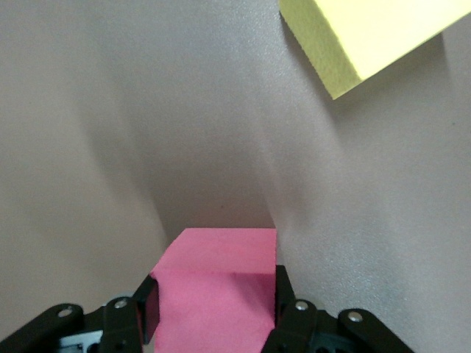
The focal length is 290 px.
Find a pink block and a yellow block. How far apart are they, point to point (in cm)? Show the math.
Pink block: at (215, 273), depth ≈ 12.4 cm
Yellow block: at (350, 38), depth ≈ 10.3 cm
Difference across the image ≈ 10.6 cm
Depth difference = 12.4 − 10.3 = 2.1 cm
Straight-line distance = √(difference across the image² + depth difference²) = √(10.6² + 2.1²) = 10.8 cm
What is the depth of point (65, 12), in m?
0.18
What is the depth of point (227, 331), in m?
0.13
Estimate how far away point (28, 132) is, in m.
0.20
